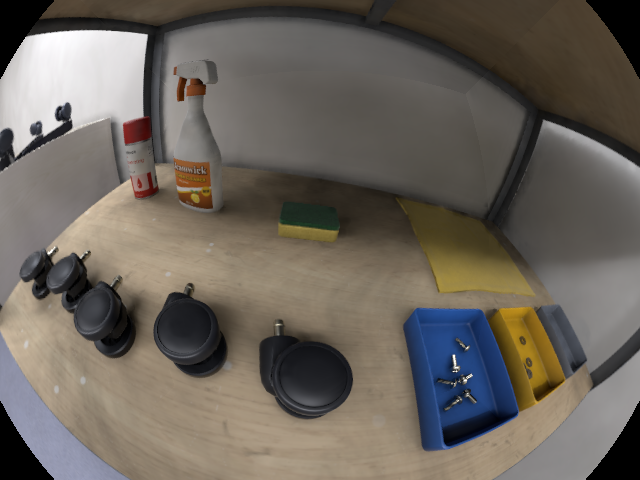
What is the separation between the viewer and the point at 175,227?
310 mm

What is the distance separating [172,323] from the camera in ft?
0.450

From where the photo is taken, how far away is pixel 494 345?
18.4cm

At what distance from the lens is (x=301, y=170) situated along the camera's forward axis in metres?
0.577

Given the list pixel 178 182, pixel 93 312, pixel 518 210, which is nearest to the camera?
pixel 93 312

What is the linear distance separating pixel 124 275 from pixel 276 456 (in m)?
0.287

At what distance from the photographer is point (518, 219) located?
54.2 cm

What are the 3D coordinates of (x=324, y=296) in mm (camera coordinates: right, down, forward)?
(6, 70, 260)

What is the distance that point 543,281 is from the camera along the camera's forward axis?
15.78 inches

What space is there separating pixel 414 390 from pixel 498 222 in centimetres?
71.4

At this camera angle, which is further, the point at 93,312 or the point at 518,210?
the point at 518,210

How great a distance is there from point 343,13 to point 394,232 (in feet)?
1.739

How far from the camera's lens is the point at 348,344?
0.211 metres

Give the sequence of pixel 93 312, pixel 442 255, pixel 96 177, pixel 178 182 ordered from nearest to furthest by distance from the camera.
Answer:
pixel 93 312 → pixel 178 182 → pixel 442 255 → pixel 96 177

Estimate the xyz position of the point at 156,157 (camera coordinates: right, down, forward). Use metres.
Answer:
(-0.530, -0.268, 0.523)

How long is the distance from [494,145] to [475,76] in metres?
0.224

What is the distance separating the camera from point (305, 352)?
0.147 metres

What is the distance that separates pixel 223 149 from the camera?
1.766ft

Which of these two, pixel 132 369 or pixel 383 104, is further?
pixel 383 104

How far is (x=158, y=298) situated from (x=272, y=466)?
218 millimetres

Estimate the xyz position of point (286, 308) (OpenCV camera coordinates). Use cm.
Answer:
(-3.8, 7.8, 23.6)

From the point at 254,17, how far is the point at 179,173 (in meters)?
0.444

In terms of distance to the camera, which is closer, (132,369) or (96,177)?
(132,369)
